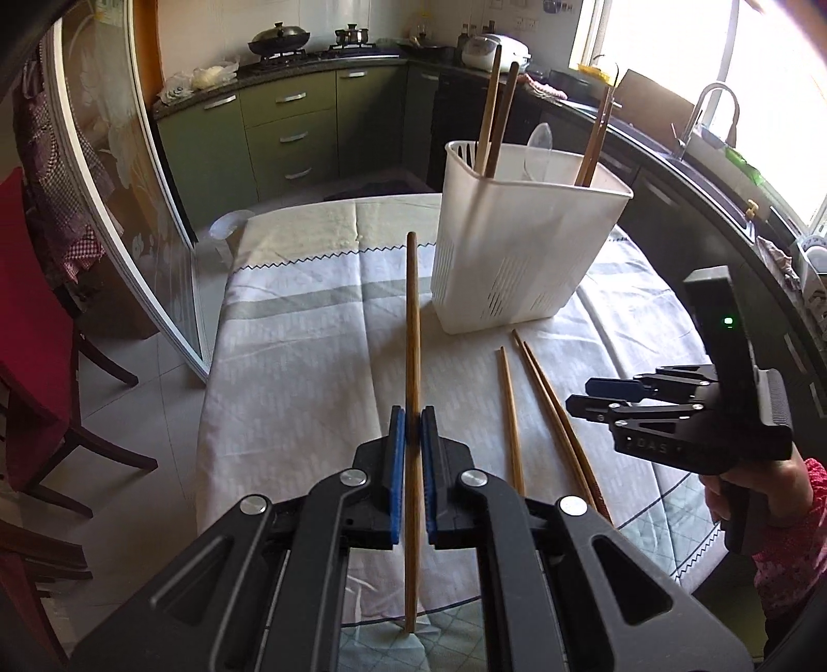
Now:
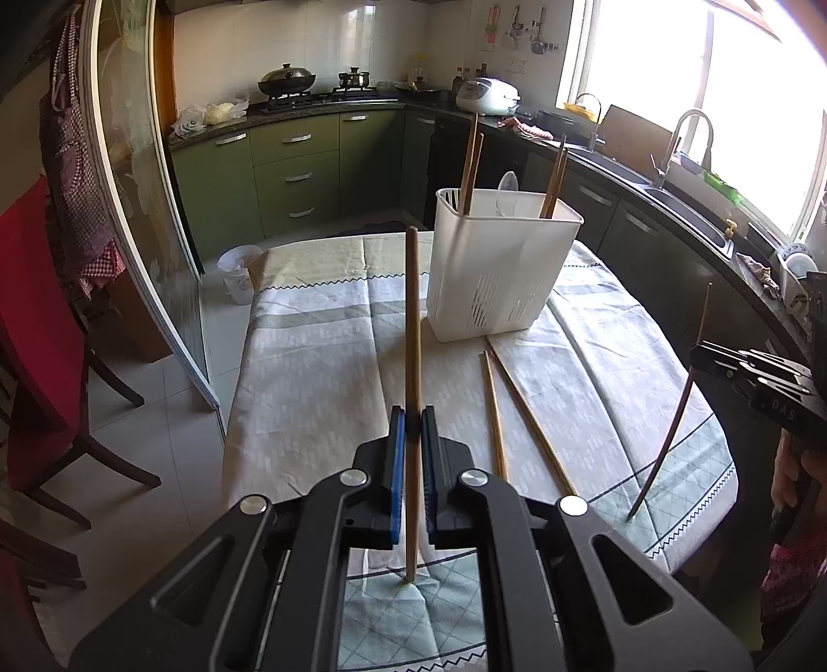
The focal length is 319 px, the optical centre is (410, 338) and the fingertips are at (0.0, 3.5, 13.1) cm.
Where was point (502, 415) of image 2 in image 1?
[522, 430]
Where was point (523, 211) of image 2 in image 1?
[555, 176]
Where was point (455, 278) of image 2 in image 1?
[470, 256]
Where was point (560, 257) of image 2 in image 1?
[601, 236]
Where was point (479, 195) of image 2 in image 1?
[506, 152]
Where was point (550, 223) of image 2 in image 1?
[592, 194]
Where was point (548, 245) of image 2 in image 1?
[588, 221]
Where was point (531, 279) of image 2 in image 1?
[564, 261]
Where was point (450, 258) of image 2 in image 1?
[465, 231]
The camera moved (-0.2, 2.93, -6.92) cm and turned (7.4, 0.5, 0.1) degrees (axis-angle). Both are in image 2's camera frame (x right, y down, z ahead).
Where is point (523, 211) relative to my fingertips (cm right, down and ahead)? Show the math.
In image 1: (555, 176)
Lens distortion: too large to triangulate
Estimated depth ≈ 30.0 cm
Right of the camera ≈ 11.8 cm
Down from the camera ≈ -13.3 cm
From the fingertips = (right, down, depth) - fingertips = (11.8, -13.3, 30.0) - (0.0, 3.5, 13.1) = (11.8, -16.8, 16.9) cm
Is that point where the fingertips would close? no
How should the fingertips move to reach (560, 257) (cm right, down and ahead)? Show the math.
In image 1: (601, 236)
Lens distortion: too large to triangulate
Estimated depth ≈ 29.2 cm
Right of the camera ≈ 15.3 cm
Down from the camera ≈ -8.3 cm
From the fingertips = (right, down, depth) - fingertips = (15.3, -8.3, 29.2) - (0.0, 3.5, 13.1) = (15.3, -11.8, 16.1) cm
Is that point where the fingertips would close? no
